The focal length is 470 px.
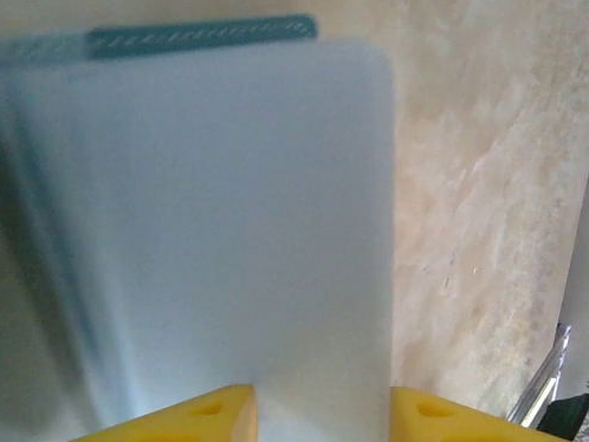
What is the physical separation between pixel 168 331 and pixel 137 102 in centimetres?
5.1

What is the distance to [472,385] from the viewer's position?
1.077ft

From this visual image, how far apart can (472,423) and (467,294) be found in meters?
0.222

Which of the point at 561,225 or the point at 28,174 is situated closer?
the point at 28,174

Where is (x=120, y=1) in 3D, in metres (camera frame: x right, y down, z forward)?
(-0.034, -0.043, 0.095)

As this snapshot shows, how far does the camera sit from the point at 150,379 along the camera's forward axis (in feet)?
0.365

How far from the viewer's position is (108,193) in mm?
96

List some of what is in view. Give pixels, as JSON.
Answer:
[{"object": "clear sleeve", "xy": [218, 223]}]

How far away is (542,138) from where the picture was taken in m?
0.322

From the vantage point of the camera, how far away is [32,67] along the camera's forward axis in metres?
0.086

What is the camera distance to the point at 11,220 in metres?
0.088

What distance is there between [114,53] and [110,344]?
6.3 cm

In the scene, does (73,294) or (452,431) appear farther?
(73,294)

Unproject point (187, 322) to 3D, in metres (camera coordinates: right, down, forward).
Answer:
(-0.024, 0.023, 0.107)

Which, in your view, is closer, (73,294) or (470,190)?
(73,294)

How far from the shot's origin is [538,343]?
469 millimetres

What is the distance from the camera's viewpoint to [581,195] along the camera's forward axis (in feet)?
1.522

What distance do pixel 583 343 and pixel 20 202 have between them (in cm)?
67.1
